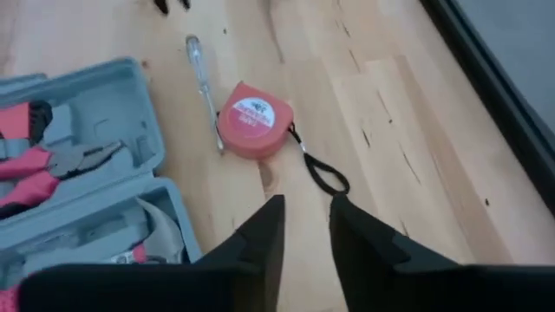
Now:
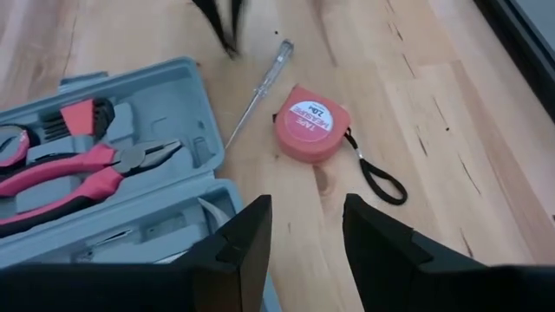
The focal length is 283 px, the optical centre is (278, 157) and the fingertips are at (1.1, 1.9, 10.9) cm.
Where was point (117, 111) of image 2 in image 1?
[55, 113]
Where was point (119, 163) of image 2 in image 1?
[55, 166]
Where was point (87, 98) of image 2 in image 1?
[22, 101]
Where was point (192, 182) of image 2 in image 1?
[130, 183]
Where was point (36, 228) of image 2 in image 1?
out of view
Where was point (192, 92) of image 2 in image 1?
[134, 92]
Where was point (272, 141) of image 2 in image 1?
[216, 138]
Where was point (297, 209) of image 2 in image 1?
[241, 205]
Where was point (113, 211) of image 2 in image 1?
[46, 215]
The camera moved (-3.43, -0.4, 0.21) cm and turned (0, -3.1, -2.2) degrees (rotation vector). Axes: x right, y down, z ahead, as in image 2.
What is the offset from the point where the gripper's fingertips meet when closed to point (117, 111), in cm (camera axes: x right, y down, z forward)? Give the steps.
In image 1: (55, 113)
Lens distortion: small
Corrected for the turn = (55, 113) rotated by (0, 3.1, 2.2) degrees = (81, 107)
Shift in x = 81 − 117 = -36 px
Pixels from centre = 81 − 278 = -197 px
Depth = (focal length × move right − pixels from centre × move ahead) / shift = (283 × (-3.43) − (-197) × 0.21) / (-36) = (-970.69 − (-41.37)) / (-36) = -929.32 / (-36) = 25.8 cm
Right of the camera ≈ -14.8 cm
Down from the camera ≈ -4.3 cm
Offset = (right, down, depth) − fingertips = (-14.8, -4.3, 25.8) − (1.1, 1.9, 10.9) = (-15.9, -6.2, 14.9) cm
Would closing now pinch that exact spot? no
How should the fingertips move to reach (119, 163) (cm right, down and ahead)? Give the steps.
In image 1: (55, 166)
Lens distortion: small
Corrected for the turn = (55, 166) rotated by (0, 3.1, 2.2) degrees = (79, 158)
Shift in x = 79 − 119 = -40 px
Pixels from centre = 79 − 278 = -199 px
Depth = (focal length × move right − pixels from centre × move ahead) / shift = (283 × (-3.43) − (-199) × 0.21) / (-40) = (-970.69 − (-41.79)) / (-40) = -928.9 / (-40) = 23.2 cm
Right of the camera ≈ -13.2 cm
Down from the camera ≈ 0.5 cm
Offset = (right, down, depth) − fingertips = (-13.2, 0.5, 23.2) − (1.1, 1.9, 10.9) = (-14.3, -1.4, 12.3) cm
Would closing now pinch that exact spot? no
